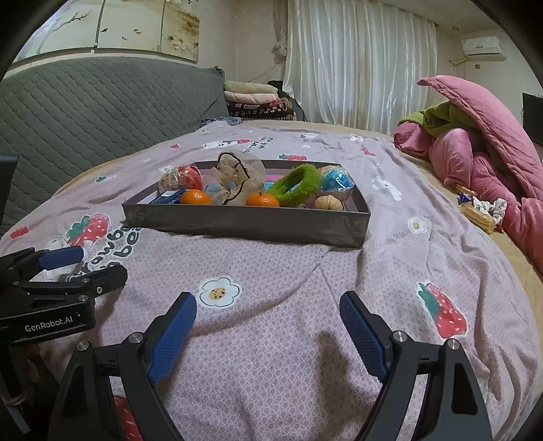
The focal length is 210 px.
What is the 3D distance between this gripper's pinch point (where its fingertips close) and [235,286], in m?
0.046

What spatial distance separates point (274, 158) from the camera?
51.0 cm

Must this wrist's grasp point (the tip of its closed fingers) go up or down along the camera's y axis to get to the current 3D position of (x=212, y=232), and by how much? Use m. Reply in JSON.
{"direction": "up", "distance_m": 0.041}

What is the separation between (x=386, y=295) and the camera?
14.1 centimetres

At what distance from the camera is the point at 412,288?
136mm

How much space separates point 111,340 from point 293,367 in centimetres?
13.2

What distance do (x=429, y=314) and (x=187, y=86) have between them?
1.618 meters

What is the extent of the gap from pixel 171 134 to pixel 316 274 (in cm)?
121.3

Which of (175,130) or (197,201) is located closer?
(197,201)

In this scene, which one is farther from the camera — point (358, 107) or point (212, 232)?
point (358, 107)

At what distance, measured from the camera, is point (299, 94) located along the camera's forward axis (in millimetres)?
2223

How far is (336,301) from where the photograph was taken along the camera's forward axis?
14.8cm

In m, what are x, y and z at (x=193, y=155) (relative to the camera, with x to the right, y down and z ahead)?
(-0.215, -0.234, 0.535)

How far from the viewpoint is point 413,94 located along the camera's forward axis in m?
1.823

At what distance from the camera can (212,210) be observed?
206 millimetres

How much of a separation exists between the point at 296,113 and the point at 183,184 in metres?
2.533

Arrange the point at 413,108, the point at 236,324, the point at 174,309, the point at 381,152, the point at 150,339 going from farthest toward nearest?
the point at 413,108 → the point at 381,152 → the point at 236,324 → the point at 174,309 → the point at 150,339

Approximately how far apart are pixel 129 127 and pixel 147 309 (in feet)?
3.218

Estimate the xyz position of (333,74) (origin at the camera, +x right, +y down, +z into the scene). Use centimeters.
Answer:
(83.3, -210.7, 199.4)

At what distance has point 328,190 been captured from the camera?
0.235 meters

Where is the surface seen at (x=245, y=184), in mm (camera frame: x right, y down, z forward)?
(-28, -62, 238)

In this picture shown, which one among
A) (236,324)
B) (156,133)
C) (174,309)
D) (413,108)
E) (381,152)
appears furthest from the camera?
(413,108)

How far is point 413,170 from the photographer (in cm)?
43.0

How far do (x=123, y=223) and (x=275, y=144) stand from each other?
0.537 metres

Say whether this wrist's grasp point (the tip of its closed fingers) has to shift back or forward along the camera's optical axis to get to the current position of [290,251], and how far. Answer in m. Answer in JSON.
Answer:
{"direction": "forward", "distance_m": 0.065}

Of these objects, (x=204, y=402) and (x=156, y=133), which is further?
(x=156, y=133)

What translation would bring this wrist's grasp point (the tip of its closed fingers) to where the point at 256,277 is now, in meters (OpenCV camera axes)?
(-0.012, -0.003, 0.044)
